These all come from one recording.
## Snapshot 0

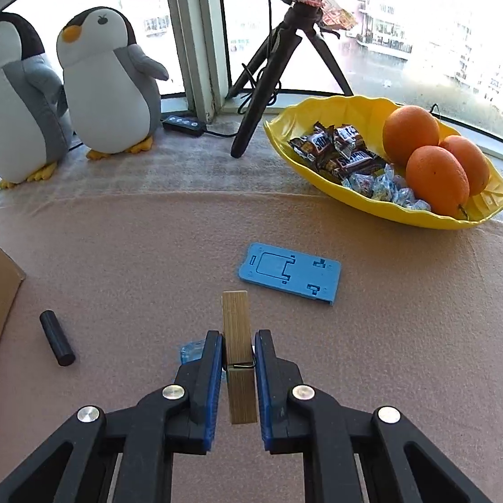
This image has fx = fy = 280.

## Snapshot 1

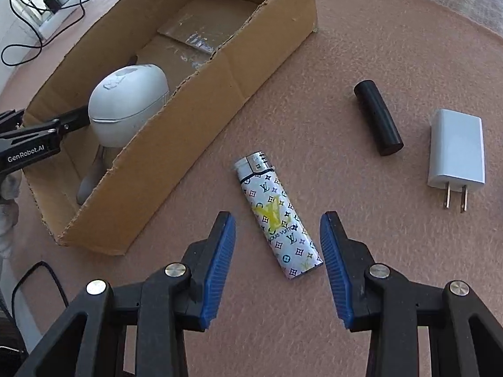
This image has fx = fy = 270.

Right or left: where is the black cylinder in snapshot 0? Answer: left
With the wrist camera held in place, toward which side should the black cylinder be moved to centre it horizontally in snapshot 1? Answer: left
